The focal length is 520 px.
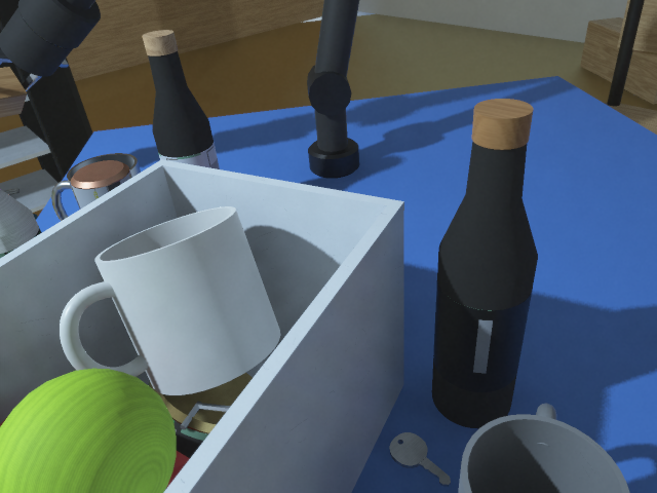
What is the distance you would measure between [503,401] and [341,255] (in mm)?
156

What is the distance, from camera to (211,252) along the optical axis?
30.4 centimetres

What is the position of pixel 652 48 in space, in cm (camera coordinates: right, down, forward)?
(69.5, -42.4, 112.6)

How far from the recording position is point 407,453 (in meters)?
0.369

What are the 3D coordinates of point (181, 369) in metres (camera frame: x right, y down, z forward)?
(-0.087, 0.073, 0.311)

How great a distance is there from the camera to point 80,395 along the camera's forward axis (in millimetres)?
214

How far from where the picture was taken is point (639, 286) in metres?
0.498

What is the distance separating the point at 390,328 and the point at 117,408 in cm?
19.1

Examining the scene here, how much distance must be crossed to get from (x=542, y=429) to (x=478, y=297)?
0.269 feet

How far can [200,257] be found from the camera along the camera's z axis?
300 millimetres

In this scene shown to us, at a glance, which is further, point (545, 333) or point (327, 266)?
point (545, 333)

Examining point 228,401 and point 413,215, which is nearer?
point 228,401

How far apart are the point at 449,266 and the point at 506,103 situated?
0.100 m

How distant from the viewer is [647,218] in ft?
1.935

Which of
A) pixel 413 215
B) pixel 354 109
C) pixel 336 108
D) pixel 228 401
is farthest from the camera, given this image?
pixel 354 109

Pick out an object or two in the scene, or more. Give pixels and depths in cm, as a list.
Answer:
- bottle [486, 273]: 30.7 cm
- key [415, 455]: 36.7 cm
- mug [182, 303]: 30.0 cm

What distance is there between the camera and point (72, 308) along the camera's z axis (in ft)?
0.969

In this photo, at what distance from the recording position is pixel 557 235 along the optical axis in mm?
576
